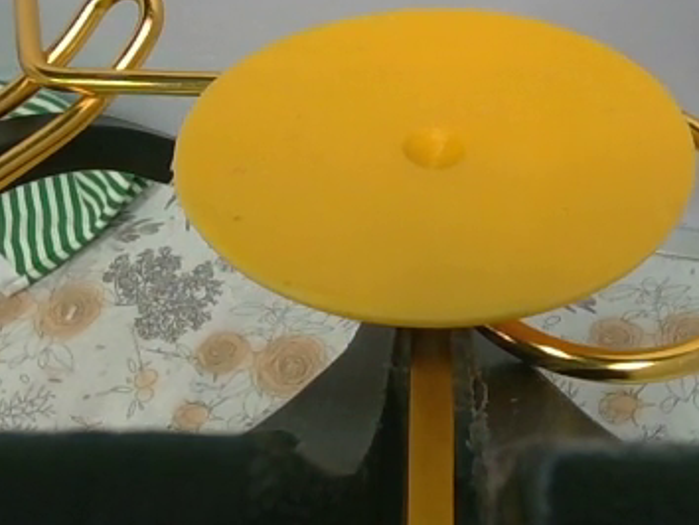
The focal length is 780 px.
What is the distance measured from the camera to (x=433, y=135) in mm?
111

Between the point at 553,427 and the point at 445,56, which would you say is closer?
the point at 553,427

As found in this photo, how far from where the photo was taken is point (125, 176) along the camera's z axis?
0.505 meters

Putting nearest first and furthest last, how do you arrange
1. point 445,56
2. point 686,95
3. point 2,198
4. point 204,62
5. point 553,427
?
point 553,427
point 445,56
point 686,95
point 204,62
point 2,198

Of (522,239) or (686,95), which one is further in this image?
(686,95)

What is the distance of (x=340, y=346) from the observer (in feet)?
1.416

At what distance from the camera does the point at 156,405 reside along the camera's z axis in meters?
0.430

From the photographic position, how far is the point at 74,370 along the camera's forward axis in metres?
0.455

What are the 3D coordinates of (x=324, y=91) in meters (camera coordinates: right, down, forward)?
(-0.004, -0.026, 0.118)

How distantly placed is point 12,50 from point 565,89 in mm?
513

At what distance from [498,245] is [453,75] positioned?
0.036m

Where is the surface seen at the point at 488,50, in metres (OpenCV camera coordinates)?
(0.023, -0.035, 0.124)

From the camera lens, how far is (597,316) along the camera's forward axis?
0.412 m

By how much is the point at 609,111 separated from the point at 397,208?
36 mm

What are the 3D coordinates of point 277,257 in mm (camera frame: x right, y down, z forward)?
(-9, -1, 97)

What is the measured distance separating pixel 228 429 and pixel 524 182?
33.6 cm

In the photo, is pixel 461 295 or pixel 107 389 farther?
pixel 107 389

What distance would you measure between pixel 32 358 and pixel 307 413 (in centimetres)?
41.8

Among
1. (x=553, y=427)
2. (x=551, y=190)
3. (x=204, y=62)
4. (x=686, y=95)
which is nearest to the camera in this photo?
(x=553, y=427)

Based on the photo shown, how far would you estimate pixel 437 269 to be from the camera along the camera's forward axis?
0.312 feet

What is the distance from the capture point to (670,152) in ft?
0.336

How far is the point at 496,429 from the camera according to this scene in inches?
3.15

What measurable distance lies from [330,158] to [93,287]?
0.415 meters
